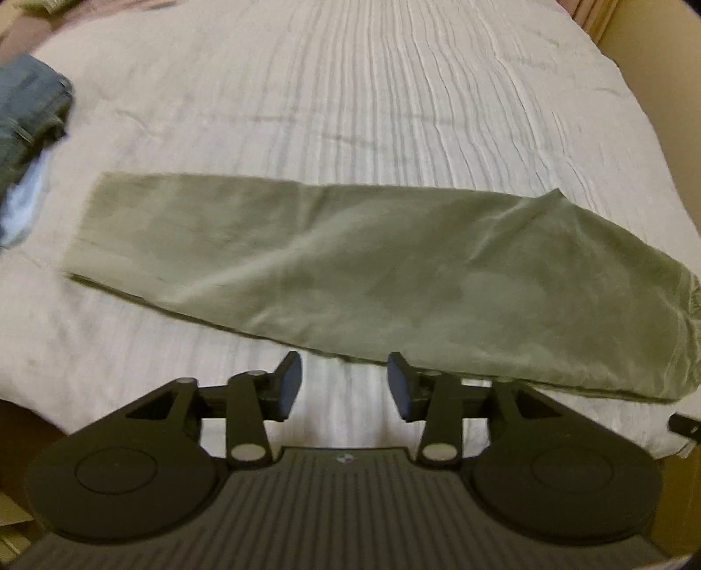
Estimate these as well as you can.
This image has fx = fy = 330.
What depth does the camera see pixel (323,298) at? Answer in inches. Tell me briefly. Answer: Pixel (323,298) is at a depth of 11.6 inches.
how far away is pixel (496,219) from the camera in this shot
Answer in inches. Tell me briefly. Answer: Measured from the camera, pixel (496,219) is 13.2 inches away.
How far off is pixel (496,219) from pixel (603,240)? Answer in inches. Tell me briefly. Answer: distance from pixel (603,240) to pixel (496,219) is roughly 6.7 inches
